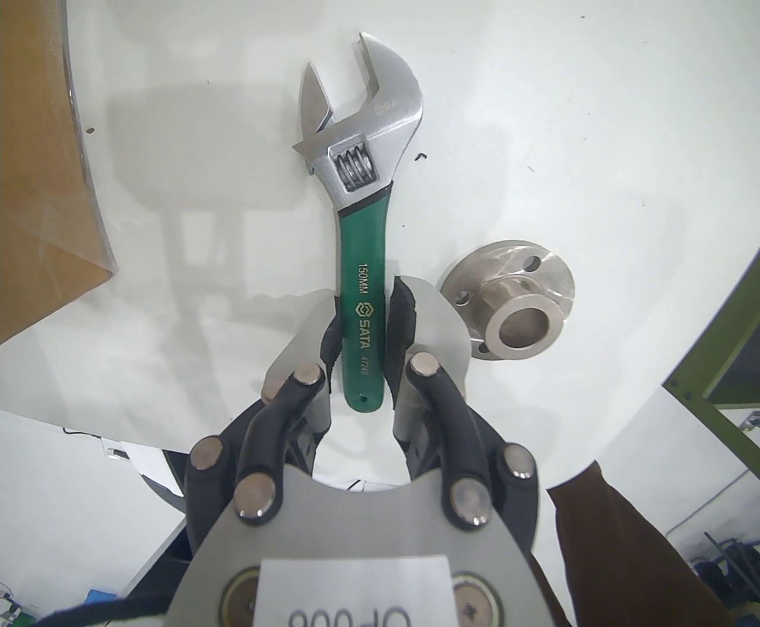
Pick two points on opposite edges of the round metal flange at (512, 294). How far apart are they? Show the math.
Physical span ~ 4.9 cm
Edge pixels: (486, 245), (542, 351)
Span in the image = sqrt((542 - 486)**2 + (351 - 245)**2) = 120 px
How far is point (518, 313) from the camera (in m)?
0.108
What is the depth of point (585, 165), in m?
0.098
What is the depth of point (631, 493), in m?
1.265
